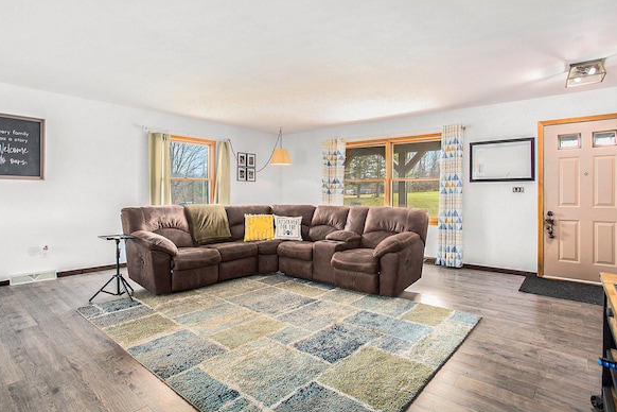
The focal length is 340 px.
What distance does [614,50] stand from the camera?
2.96 m

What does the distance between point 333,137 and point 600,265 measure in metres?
4.57

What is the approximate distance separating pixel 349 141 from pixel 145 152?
361cm

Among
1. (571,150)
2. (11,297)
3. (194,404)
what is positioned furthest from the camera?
(571,150)

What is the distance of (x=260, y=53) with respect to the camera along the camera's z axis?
3088 mm

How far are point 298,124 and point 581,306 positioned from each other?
490cm

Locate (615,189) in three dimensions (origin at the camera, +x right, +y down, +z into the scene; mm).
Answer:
(3762, -203, 4117)

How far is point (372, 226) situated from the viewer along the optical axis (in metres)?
4.60

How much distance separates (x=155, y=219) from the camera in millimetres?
4402

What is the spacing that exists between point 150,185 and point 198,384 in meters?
4.06

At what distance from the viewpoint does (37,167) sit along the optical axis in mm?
4373

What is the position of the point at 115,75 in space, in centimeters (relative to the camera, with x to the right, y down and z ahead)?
(-214, -144, 371)

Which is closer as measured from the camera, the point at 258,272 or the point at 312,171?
the point at 258,272

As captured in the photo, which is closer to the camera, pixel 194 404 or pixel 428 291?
pixel 194 404

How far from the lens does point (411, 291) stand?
3977 millimetres

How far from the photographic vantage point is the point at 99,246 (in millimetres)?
4946

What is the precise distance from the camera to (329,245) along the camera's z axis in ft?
13.9

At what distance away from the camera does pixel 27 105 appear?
427cm

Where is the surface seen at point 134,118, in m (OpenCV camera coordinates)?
(-2.71, -1.36, 5.23)

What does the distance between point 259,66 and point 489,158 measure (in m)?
3.64

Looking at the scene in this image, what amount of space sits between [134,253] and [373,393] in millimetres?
3271

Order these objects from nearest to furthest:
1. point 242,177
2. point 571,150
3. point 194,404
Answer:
point 194,404, point 571,150, point 242,177

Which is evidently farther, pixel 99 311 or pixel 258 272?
pixel 258 272
